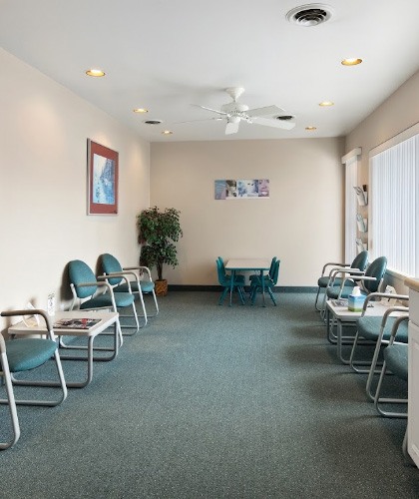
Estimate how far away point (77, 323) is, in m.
3.58
